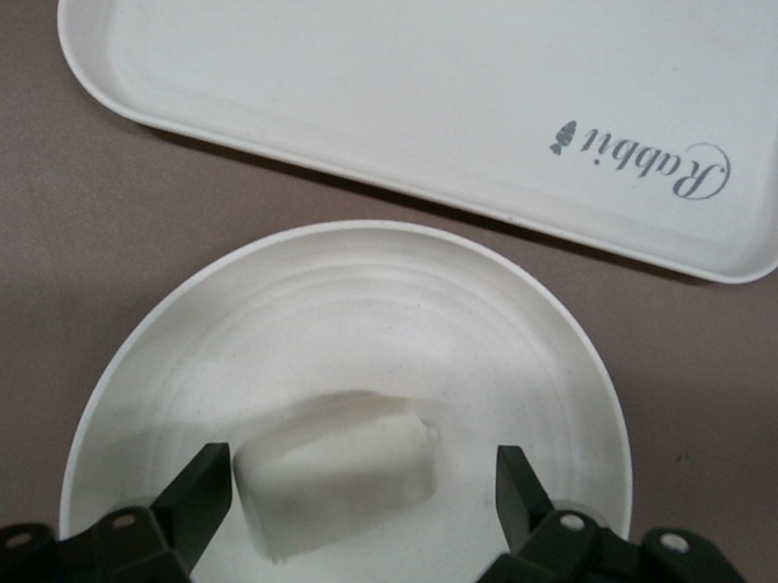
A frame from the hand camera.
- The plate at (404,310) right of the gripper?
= yes
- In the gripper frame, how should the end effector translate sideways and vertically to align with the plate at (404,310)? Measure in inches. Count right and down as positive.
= +0.6, -2.2
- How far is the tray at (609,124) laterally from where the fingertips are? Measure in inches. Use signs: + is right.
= +4.1
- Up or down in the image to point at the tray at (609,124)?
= up
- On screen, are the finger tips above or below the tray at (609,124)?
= below
